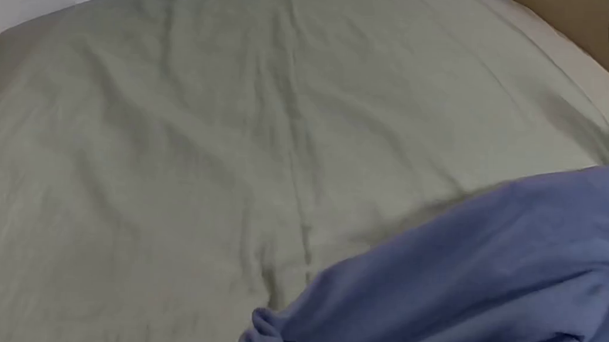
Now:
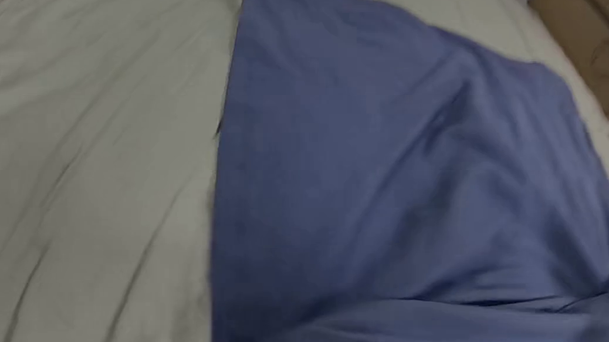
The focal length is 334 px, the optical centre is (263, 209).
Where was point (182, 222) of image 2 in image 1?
out of view
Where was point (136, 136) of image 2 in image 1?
out of view
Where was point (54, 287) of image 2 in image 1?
out of view
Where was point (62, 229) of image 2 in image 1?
out of view
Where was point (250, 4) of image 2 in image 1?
out of view
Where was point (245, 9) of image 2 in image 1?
out of view
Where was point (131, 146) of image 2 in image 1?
out of view
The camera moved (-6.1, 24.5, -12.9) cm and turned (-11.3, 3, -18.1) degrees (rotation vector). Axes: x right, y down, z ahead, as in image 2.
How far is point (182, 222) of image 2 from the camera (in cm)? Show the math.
In image 1: out of view, so can't triangulate
Depth by eye: about 17.7 cm
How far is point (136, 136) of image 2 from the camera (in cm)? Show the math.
In image 1: out of view, so can't triangulate
Depth by eye: about 19.4 cm
